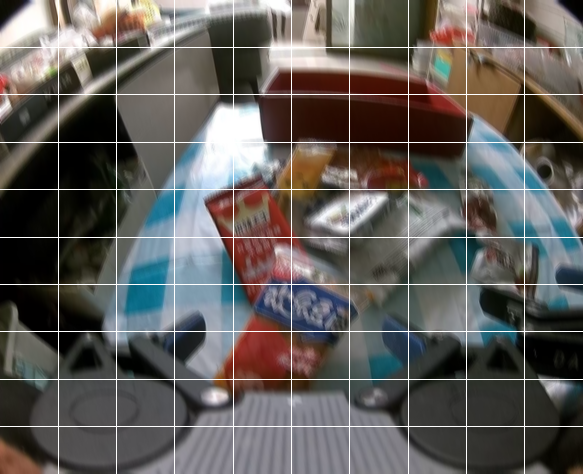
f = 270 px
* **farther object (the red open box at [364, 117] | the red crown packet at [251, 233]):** The red open box
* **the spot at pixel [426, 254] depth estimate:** 0.22 meters
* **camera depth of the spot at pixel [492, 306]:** 0.13 meters
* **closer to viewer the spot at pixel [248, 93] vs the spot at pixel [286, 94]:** The spot at pixel [286, 94]
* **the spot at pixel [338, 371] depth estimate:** 0.18 meters
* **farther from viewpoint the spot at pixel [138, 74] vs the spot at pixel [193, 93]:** The spot at pixel [193, 93]
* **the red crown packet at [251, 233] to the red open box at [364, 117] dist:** 0.21 meters
